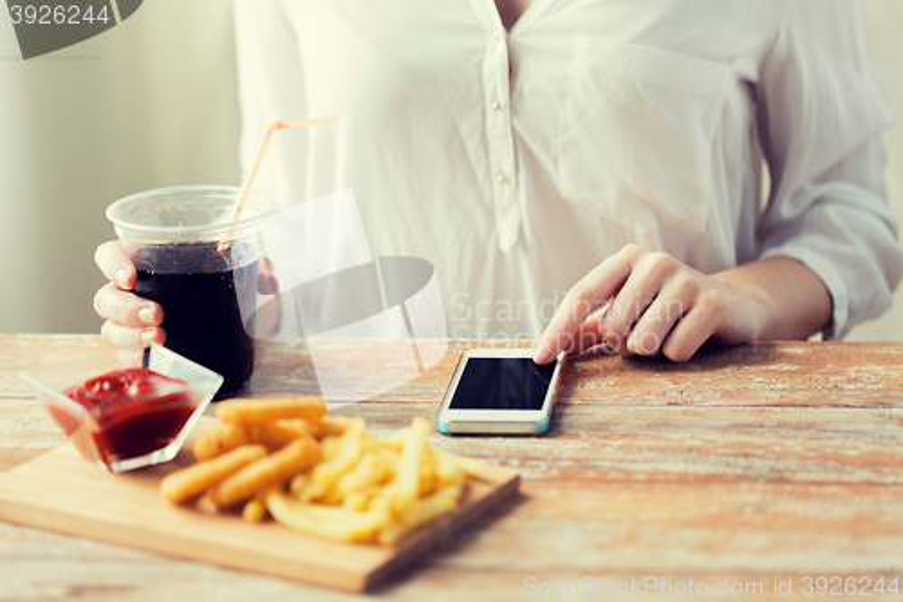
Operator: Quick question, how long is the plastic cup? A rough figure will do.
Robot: 5 in
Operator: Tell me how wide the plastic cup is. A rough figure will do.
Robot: 3 in
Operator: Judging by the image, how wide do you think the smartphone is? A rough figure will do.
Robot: 2 in
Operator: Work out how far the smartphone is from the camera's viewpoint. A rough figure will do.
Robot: 27 in
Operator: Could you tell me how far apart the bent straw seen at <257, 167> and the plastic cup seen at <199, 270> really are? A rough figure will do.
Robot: 3 in
